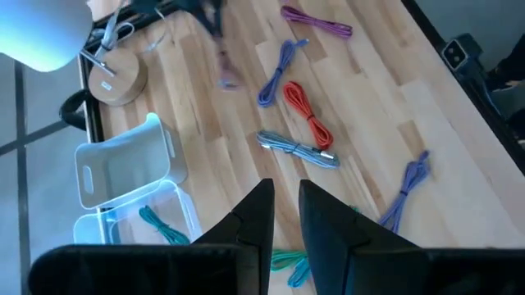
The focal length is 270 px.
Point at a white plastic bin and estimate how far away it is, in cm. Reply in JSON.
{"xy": [125, 164], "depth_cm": 58.3}
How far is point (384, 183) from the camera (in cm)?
46.1
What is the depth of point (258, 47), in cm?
59.5
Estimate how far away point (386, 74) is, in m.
0.512
